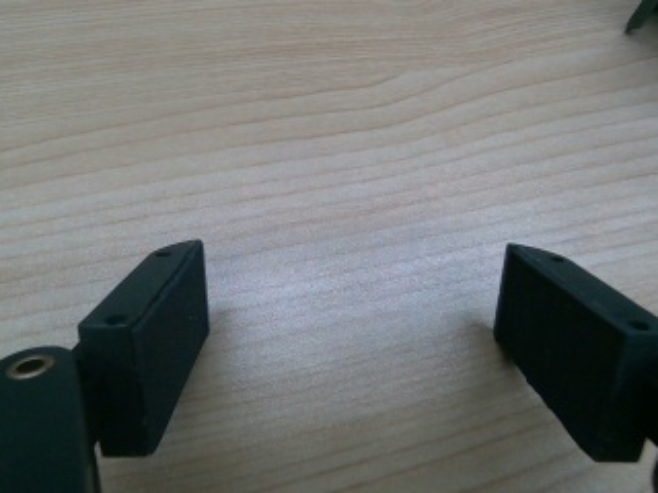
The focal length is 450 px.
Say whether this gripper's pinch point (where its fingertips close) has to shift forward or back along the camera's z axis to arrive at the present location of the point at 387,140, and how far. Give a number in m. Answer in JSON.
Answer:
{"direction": "forward", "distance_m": 0.025}

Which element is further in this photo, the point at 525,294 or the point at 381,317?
the point at 381,317

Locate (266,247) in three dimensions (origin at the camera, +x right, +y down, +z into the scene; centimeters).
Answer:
(-1.7, 0.0, 11.9)

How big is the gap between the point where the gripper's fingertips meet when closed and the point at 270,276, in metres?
0.020

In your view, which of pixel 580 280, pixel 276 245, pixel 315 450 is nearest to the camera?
pixel 580 280

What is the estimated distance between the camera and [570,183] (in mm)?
134

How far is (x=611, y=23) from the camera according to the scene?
0.171 meters

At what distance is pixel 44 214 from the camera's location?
0.121 meters

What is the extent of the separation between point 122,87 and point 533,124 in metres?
0.134

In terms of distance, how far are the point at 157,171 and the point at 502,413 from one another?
111mm

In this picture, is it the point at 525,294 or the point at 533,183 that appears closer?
the point at 525,294

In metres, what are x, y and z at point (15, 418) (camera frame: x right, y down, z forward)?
(-0.039, 0.021, 0.053)

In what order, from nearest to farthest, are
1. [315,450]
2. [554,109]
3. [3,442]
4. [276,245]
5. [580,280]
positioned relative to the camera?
[3,442] < [580,280] < [315,450] < [276,245] < [554,109]

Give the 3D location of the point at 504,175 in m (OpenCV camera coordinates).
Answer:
(0.052, -0.021, 0.134)

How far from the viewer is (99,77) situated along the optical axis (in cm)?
14.7

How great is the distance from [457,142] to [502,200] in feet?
0.077

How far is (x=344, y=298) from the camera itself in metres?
0.113

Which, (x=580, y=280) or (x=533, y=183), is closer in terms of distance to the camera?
(x=580, y=280)

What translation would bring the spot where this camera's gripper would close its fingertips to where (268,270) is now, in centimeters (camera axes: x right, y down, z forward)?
(-2.1, -0.1, 0.2)

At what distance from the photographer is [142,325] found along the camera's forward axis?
0.065 metres

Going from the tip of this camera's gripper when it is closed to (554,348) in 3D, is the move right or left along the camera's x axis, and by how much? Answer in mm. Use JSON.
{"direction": "right", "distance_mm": 33}

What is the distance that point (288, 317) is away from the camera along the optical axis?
0.362 ft

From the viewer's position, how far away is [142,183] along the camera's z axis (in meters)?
0.127

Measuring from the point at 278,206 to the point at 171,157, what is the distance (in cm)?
3.7

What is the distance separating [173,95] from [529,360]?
128 millimetres

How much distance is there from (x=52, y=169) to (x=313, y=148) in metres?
0.078

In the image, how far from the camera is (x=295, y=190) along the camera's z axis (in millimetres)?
128
